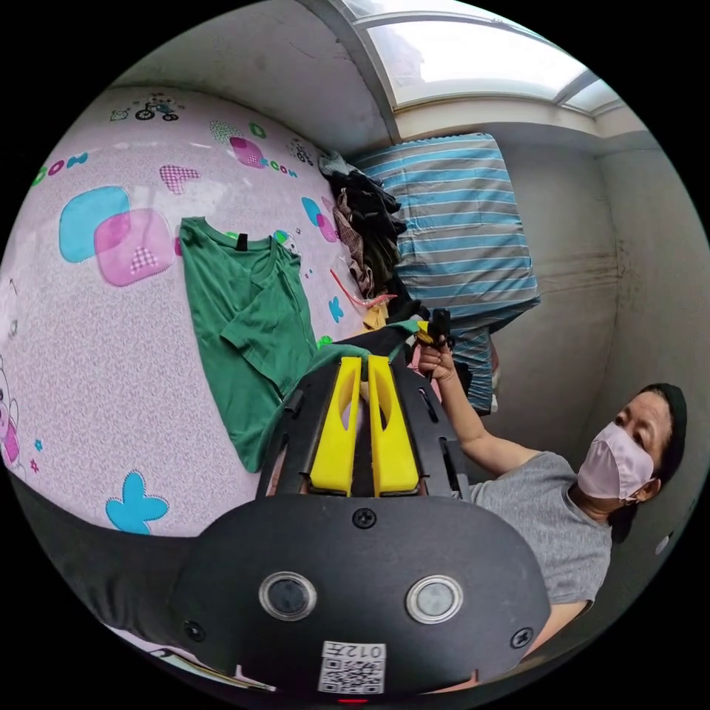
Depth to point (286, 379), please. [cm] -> Close to 44.5cm.
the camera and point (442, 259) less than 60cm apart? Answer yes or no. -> No.
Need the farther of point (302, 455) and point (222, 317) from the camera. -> That would be point (222, 317).
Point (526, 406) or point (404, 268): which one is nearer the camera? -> Going with point (404, 268).
